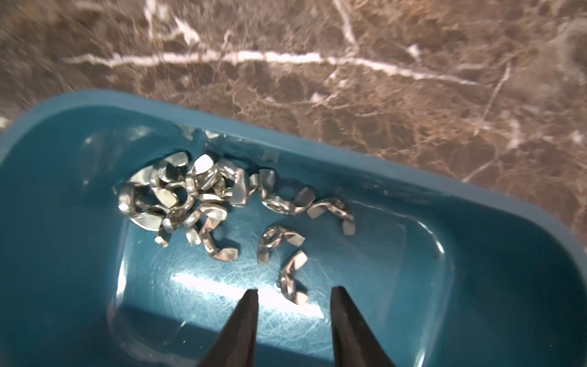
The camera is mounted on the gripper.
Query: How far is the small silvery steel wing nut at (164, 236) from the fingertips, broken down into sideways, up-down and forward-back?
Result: The fingertips need to go 8.2 centimetres to the left, 0.1 centimetres up and 4.1 centimetres forward.
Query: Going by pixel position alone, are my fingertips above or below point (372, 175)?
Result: The fingertips appear below point (372, 175) in the picture.
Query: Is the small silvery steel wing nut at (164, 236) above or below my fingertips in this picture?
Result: The small silvery steel wing nut at (164, 236) appears above the fingertips in the picture.
